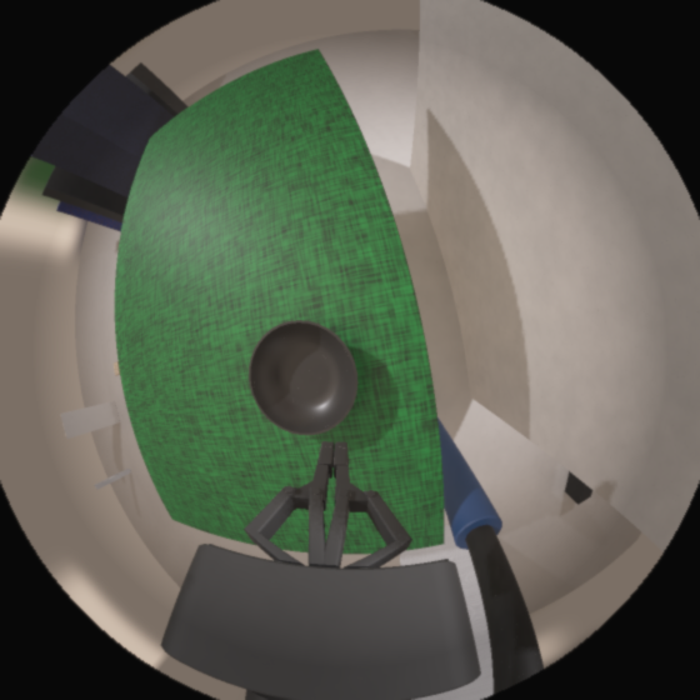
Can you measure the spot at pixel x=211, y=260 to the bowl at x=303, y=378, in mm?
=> Roughly 256 millimeters.
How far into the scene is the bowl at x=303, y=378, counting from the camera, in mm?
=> Approximately 306 millimeters.
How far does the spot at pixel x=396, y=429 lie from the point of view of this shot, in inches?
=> Approximately 11.6 inches.
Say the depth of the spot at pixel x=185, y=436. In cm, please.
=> About 35.5 centimeters from the camera.
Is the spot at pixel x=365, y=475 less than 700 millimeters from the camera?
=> Yes.
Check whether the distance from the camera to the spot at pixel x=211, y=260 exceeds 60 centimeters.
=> No.
